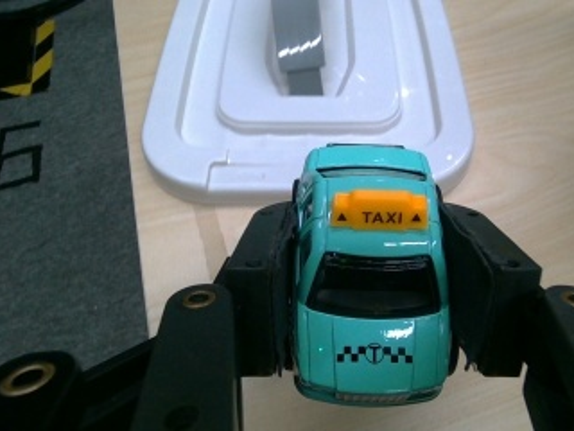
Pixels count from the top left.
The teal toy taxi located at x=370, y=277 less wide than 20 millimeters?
No
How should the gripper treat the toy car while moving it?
Hold it firmly by its sides and keep it level so it doesn't slip or scratch.
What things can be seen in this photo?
Toy taxi, white plastic lid with grey handle, black gripper fingers, wooden surface, grey carpet
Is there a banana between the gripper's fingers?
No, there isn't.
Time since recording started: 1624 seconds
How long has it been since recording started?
It has been 1624 seconds since recording started.
